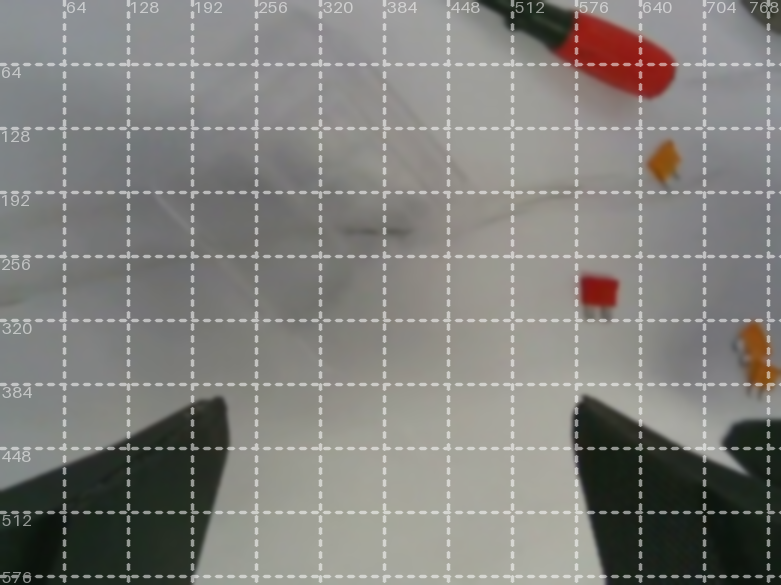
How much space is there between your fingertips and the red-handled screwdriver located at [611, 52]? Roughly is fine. Roughly 0.20 m.
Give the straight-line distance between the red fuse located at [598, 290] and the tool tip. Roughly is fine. Roughly 0.16 m.
